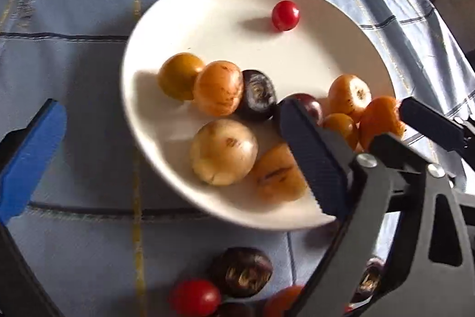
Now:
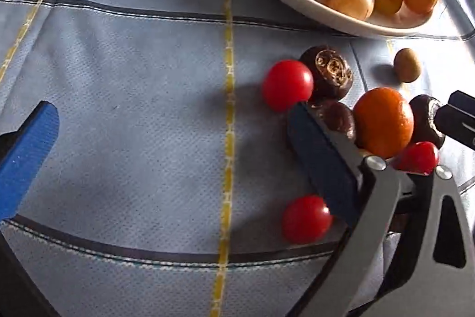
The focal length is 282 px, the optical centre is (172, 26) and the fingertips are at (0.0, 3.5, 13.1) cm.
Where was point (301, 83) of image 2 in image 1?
[204, 303]
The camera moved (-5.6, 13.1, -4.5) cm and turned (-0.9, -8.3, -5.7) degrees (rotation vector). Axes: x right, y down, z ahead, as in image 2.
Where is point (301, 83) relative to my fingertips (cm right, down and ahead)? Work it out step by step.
In image 1: (204, 303)
Lens distortion: too large to triangulate
Depth by eye ≈ 14.4 cm
Right of the camera ≈ 7.2 cm
Down from the camera ≈ 3.2 cm
From the fingertips = (right, down, depth) - fingertips = (7.2, 3.2, 14.4) - (0.0, 3.5, 13.1) = (7.2, -0.3, 1.3) cm
Between the fingers? no
